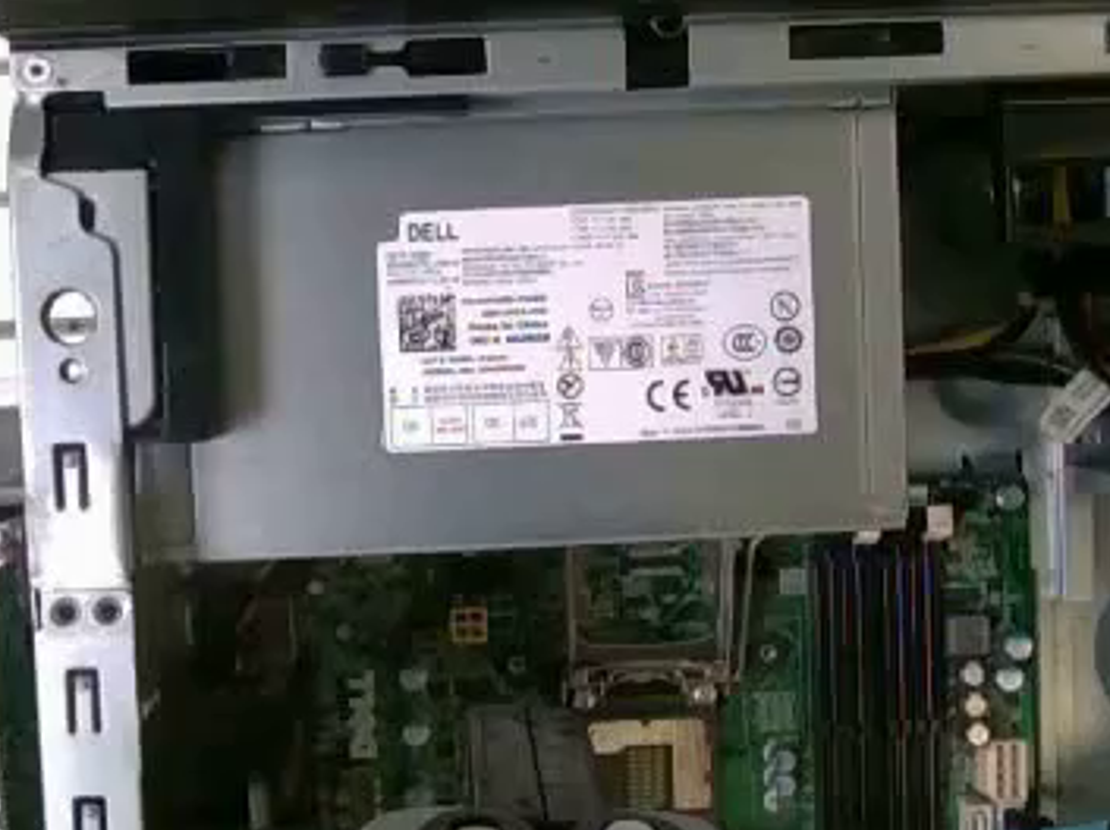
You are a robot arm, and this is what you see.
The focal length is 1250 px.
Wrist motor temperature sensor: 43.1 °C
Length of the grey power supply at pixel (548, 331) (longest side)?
roughly 122 millimetres
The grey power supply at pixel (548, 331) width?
roughly 77 millimetres
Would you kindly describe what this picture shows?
It shows the inside of an opened computer case, with a labelled grey metal box mounted above a green circuit board.
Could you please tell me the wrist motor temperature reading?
The wrist motor temperature reads 43.1 °C.
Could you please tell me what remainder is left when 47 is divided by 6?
A remainder of 5
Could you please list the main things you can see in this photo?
A grey power supply with a white label, a green circuit board, memory slots, cables and a metal frame.
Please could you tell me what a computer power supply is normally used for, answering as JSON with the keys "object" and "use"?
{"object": "computer power supply", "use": "converting mains electricity into the low-voltage DC power that computer parts need"}
